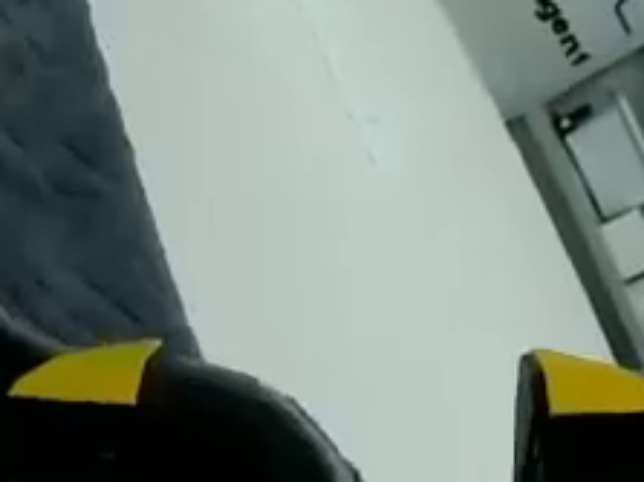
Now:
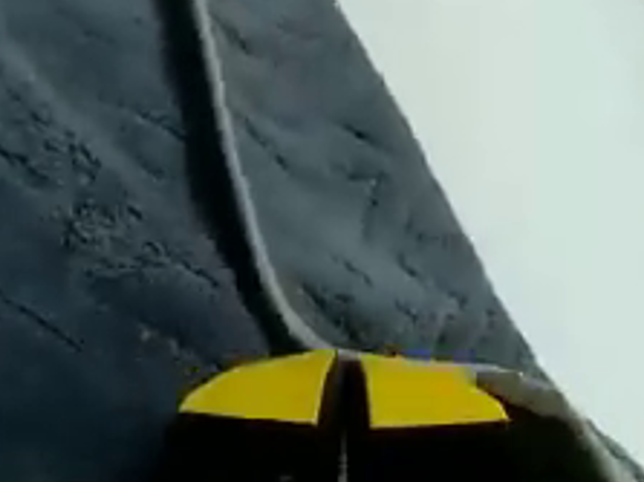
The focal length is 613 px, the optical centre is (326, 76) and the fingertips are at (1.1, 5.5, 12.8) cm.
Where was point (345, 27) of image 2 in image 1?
[91, 46]
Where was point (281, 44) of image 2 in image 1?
[24, 55]
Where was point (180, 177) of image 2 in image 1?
out of view
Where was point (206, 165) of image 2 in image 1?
out of view
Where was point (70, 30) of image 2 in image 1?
out of view
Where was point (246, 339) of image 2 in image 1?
out of view
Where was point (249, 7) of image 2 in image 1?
[3, 15]
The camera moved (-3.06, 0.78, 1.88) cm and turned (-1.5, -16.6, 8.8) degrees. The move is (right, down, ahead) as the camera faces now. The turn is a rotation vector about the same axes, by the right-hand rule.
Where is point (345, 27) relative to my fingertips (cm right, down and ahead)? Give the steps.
In image 1: (91, 46)
Lens distortion: too large to triangulate
Depth: about 23.7 cm
Right of the camera = (x - centre x) * depth / focal length = (345 - 326) * 23.7 / 613 = 0.7 cm
Down from the camera = (y - centre y) * depth / focal length = (27 - 76) * 23.7 / 613 = -1.9 cm
Offset = (right, down, depth) - fingertips = (0.7, -1.9, 23.7) - (1.1, 5.5, 12.8) = (-0.4, -7.4, 10.9) cm
If I closed now, would that point be between the fingertips? no
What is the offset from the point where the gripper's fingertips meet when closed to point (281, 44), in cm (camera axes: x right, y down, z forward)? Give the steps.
In image 1: (24, 55)
Lens distortion: too large to triangulate
Depth: about 20.8 cm
Right of the camera = (x - centre x) * depth / focal length = (281 - 326) * 20.8 / 613 = -1.5 cm
Down from the camera = (y - centre y) * depth / focal length = (44 - 76) * 20.8 / 613 = -1.1 cm
Offset = (right, down, depth) - fingertips = (-1.5, -1.1, 20.8) - (1.1, 5.5, 12.8) = (-2.6, -6.6, 8.0) cm
If I closed now, would that point be between the fingertips? no
